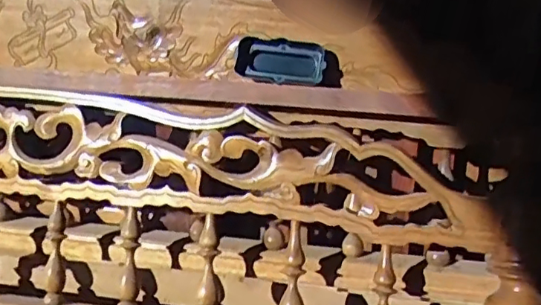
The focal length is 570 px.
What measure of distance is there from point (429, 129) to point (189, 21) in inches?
13.20

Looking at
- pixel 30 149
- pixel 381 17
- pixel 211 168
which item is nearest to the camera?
pixel 381 17

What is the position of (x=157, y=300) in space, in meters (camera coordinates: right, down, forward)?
(-0.179, 0.234, 0.904)

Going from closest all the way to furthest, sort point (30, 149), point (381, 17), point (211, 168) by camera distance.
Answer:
point (381, 17)
point (211, 168)
point (30, 149)

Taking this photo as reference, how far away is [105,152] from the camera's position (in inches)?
29.75

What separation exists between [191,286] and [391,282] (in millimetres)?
305

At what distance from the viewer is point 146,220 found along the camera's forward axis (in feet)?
2.901

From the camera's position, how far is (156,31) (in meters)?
0.748

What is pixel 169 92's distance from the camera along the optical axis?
0.729 meters

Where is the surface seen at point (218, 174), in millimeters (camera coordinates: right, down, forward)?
(-66, 27, 712)

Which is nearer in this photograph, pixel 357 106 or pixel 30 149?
pixel 357 106

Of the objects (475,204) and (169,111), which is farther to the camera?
(169,111)

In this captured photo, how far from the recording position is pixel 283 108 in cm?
71.1

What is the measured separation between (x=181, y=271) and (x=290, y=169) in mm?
245

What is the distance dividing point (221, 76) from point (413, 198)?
285 mm

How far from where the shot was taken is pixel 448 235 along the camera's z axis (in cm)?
64.9

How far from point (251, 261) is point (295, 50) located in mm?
297

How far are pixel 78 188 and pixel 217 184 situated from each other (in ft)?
0.621

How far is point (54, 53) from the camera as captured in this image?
79.0 centimetres

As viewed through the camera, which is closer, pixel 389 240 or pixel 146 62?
pixel 389 240

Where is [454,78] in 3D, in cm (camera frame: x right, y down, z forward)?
(24.3, -9.8, 75.2)

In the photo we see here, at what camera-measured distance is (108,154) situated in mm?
757

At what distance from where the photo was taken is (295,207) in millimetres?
689
